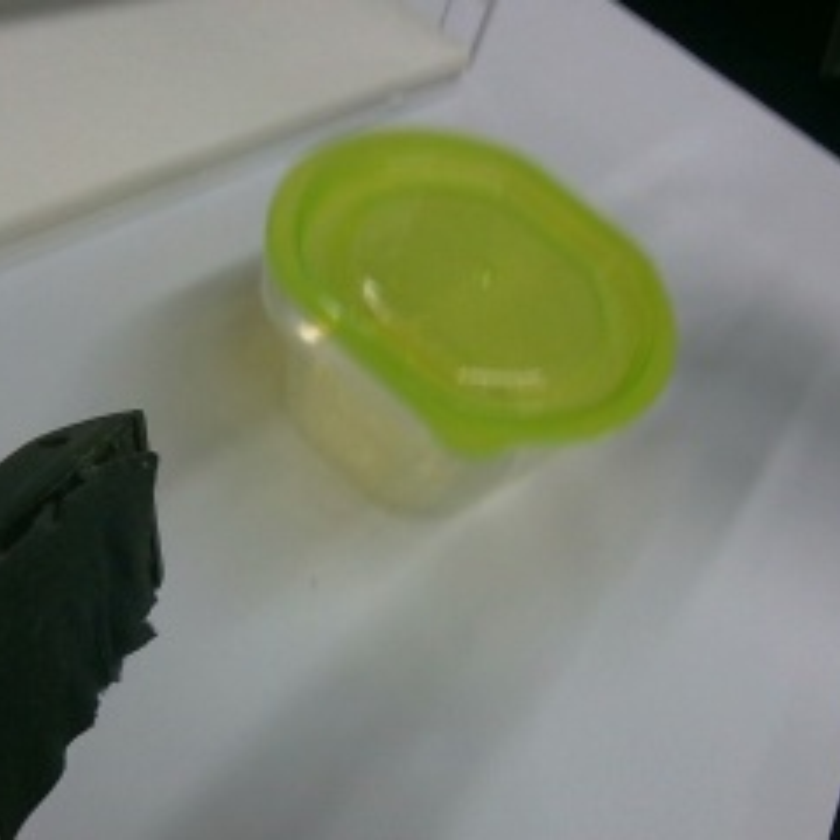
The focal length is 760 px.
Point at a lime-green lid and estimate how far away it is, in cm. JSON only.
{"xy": [484, 292], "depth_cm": 19.3}
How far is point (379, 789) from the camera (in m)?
0.17
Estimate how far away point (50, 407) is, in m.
0.19
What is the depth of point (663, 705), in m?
0.21
